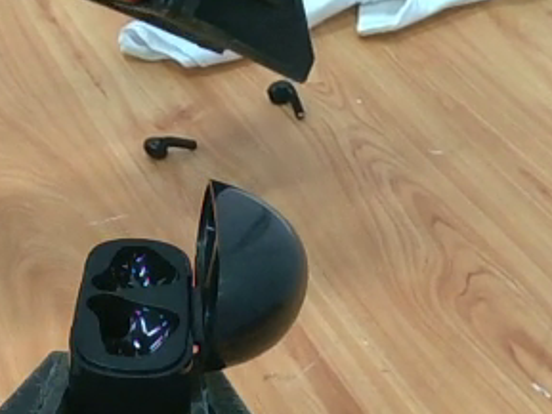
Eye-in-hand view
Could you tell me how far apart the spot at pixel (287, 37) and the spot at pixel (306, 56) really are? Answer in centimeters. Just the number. 1.4
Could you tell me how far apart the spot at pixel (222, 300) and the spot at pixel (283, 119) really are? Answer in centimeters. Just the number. 37.9
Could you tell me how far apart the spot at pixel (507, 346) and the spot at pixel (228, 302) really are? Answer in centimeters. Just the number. 28.7
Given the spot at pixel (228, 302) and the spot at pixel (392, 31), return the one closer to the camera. spot at pixel (228, 302)
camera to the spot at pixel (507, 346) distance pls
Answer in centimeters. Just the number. 37.0
